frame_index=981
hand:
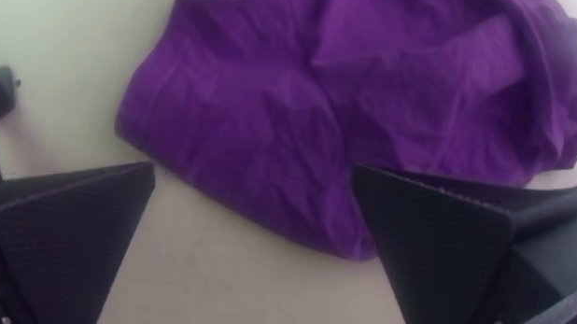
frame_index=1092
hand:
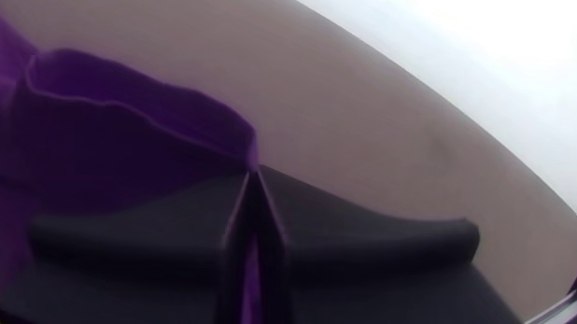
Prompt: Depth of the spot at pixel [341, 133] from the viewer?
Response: 23.0 cm

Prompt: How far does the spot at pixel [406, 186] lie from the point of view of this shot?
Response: 23.1 cm

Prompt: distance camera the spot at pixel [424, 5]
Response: 33.7 cm

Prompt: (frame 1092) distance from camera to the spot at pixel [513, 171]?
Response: 24.5 cm

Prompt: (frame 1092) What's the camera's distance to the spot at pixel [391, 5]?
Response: 34.5 cm

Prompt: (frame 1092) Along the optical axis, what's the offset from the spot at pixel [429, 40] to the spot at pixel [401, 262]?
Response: -31.5 cm

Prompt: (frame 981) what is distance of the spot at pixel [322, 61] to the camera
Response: 19.9 cm

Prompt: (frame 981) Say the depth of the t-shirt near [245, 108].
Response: 19.4 cm

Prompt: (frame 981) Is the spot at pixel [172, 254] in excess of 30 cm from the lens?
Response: Nope

